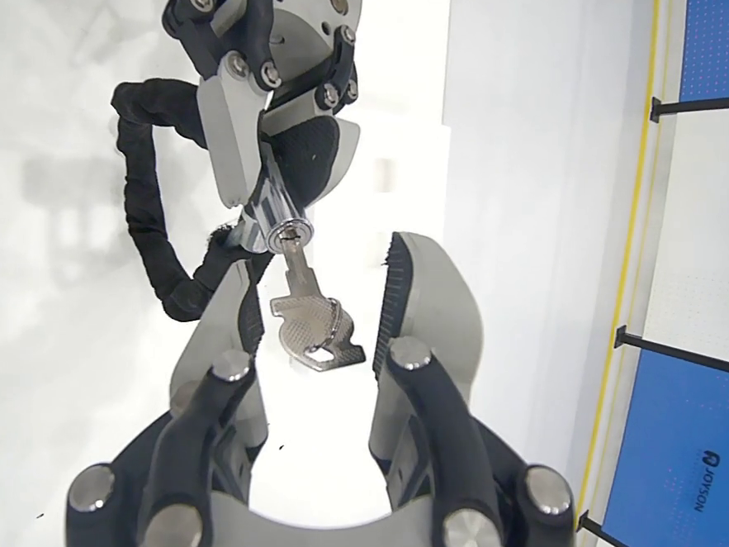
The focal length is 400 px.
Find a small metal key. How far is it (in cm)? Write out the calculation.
Pixel: (314, 330)
Edges: (280, 329), (328, 297)
Span in pixels = sqrt((328 - 280)^2 + (329 - 297)^2) = 58 px
Physical span: about 1.9 cm
Depth = focal length * physical span / span in pixels = 400 * 1.9 / 58 = 13.1 cm
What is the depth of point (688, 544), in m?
2.35
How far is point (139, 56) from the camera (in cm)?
33.4
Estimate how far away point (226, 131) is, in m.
0.15
